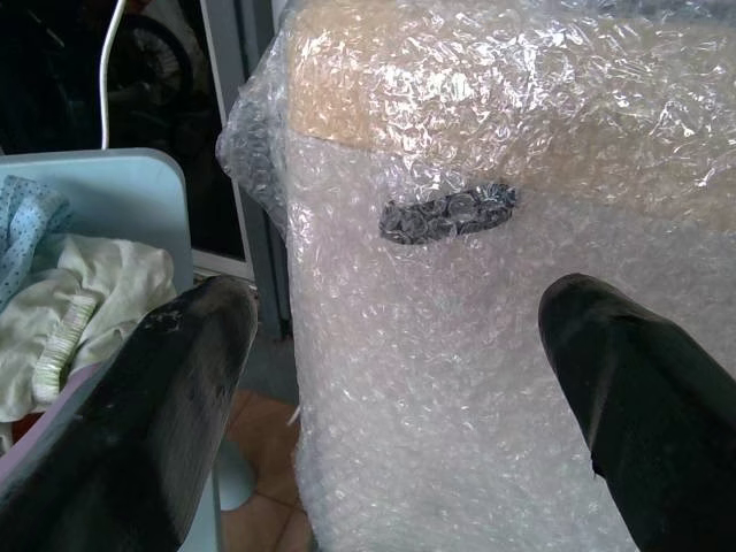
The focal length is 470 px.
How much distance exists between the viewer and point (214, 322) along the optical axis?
0.257 feet

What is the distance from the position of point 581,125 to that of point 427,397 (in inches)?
5.10

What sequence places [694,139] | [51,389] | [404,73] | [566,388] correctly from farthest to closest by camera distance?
1. [51,389]
2. [404,73]
3. [694,139]
4. [566,388]

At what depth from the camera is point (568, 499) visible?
8.00 inches

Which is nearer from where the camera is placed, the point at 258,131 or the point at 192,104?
the point at 258,131

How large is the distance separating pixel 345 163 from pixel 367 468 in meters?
0.17

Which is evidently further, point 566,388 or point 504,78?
point 504,78

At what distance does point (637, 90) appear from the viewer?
127mm

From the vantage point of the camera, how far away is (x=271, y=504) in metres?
0.87

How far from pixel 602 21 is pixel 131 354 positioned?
13.7 centimetres

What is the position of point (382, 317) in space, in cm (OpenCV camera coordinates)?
(0.4, 1.9, 20.2)

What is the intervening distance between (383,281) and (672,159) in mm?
106

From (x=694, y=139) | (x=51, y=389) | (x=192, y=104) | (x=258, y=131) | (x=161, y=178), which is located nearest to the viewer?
(x=694, y=139)

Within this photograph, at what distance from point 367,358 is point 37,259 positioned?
0.27m

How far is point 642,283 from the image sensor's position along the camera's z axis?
0.491 feet

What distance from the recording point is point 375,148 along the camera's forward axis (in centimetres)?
16.8

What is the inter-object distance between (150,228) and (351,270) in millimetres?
335

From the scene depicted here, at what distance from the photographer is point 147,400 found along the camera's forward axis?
59 millimetres

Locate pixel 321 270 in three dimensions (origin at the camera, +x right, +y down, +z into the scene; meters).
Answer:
(-0.022, -0.002, 0.209)

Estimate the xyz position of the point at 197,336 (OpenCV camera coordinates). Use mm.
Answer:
(-27, 9, 71)

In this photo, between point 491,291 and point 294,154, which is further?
point 294,154

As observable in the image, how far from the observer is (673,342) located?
2.69 inches

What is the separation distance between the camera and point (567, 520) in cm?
20.9
